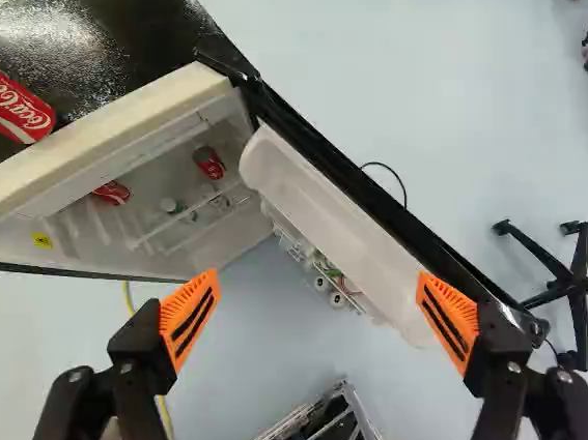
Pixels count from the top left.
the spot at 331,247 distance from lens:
0.42 metres.
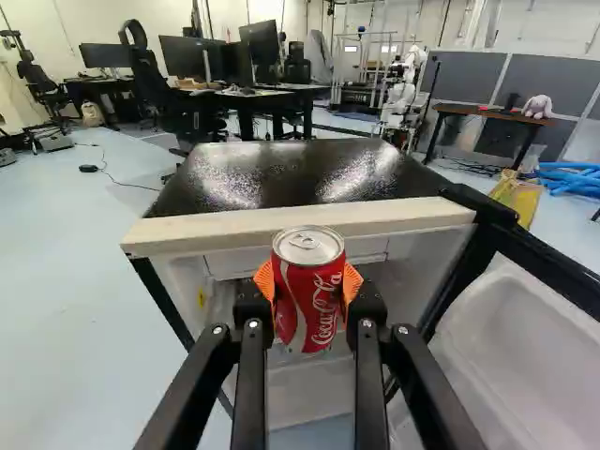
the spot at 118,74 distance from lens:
3.63 metres.
